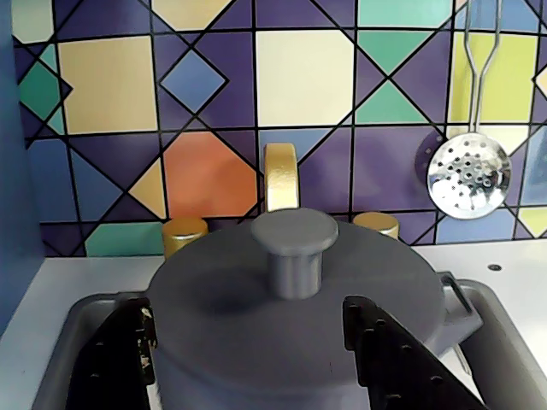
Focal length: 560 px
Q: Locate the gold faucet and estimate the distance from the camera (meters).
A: <280, 176>, 0.258 metres
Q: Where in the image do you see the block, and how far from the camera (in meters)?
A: can't see any block
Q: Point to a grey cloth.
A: not in view
